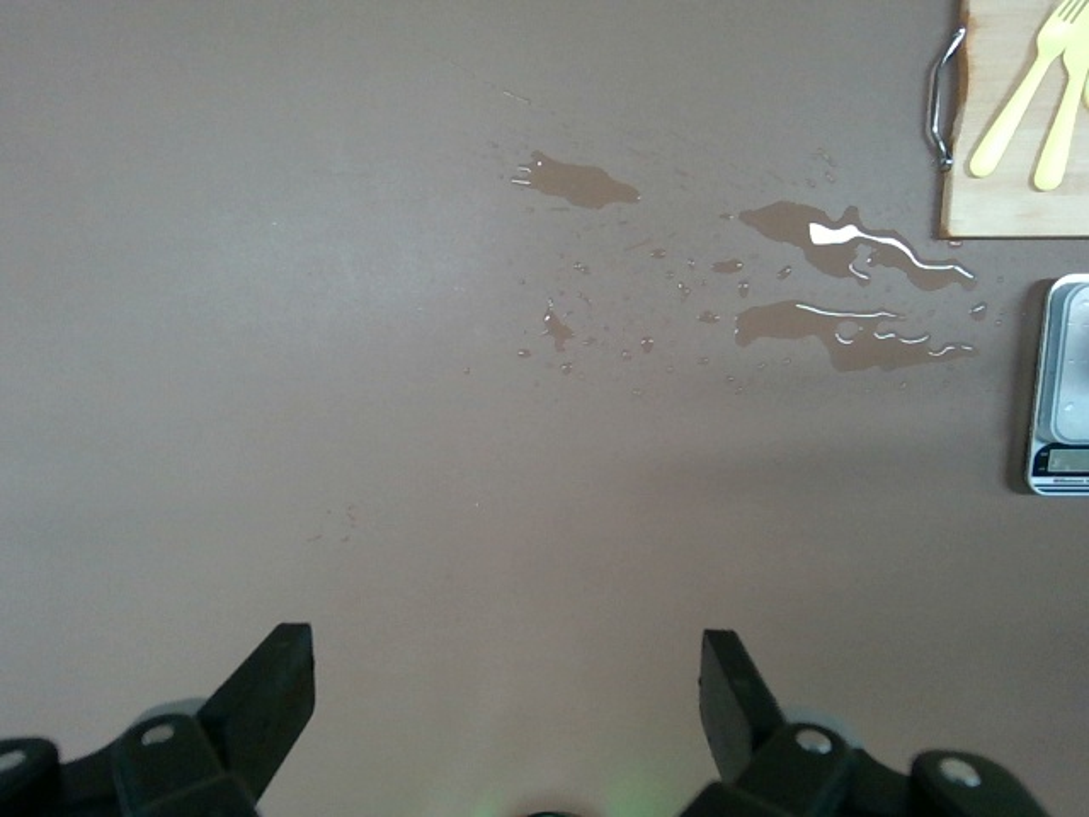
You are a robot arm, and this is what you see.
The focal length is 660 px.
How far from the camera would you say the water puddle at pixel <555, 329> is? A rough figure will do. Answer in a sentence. The distance from the camera to the water puddle at pixel <555, 329> is 0.62 metres.
